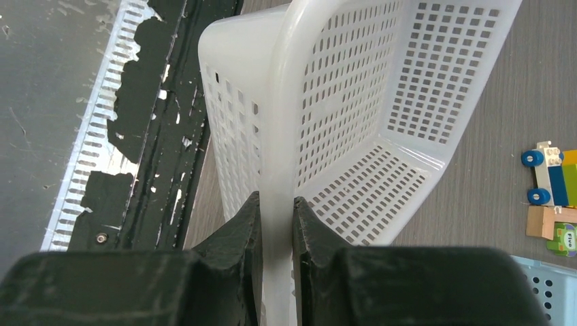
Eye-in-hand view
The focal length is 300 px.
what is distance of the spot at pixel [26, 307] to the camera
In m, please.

Around 0.030 m.

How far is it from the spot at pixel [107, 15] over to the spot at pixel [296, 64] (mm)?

Around 355 mm.

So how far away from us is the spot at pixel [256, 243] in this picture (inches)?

Around 3.6 in.

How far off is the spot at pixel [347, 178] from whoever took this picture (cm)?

Around 32.5 cm.

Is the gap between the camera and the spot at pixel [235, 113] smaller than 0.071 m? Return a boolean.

False

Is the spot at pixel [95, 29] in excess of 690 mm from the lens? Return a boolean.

False

